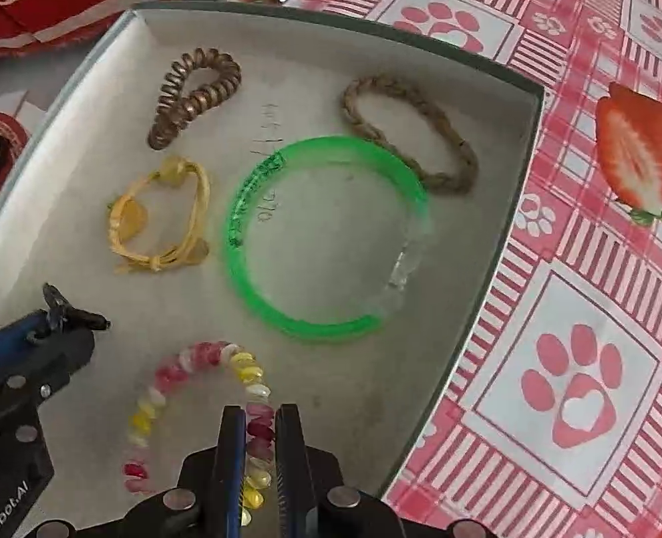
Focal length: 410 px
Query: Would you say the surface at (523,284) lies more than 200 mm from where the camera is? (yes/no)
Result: no
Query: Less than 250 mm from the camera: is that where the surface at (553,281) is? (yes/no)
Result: yes
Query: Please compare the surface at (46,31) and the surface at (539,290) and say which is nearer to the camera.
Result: The surface at (539,290), I think.
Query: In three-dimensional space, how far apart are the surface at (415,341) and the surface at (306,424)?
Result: Just about 48 mm.
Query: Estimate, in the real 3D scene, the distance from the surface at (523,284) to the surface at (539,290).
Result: That's roughly 7 mm.
